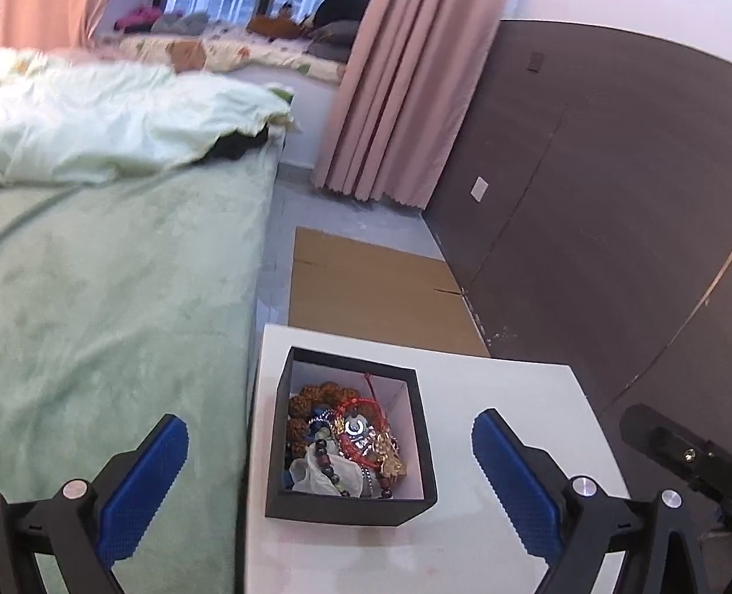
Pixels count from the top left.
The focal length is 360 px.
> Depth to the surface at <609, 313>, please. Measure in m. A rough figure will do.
Roughly 0.76 m.
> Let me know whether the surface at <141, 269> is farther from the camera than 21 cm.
yes
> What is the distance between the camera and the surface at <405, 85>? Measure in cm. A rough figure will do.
Its depth is about 137 cm.
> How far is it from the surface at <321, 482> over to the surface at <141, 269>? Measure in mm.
Approximately 306 mm.
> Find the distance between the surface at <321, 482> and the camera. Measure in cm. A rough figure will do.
Estimated at 21 cm.
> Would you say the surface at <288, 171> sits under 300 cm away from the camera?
yes
